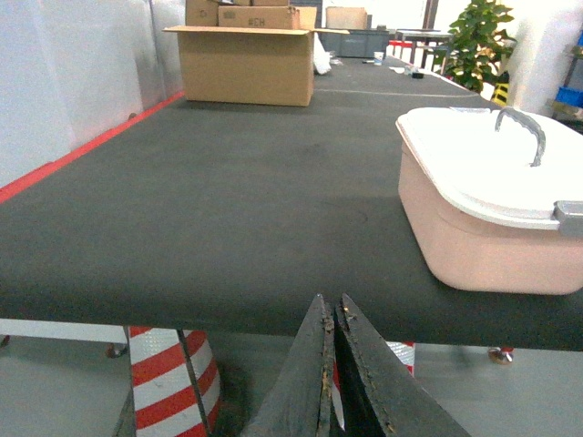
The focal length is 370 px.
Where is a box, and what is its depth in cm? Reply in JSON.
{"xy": [264, 17], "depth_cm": 121.8}
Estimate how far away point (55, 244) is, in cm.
53.6
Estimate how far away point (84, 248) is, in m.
0.529
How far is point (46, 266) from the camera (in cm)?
49.9
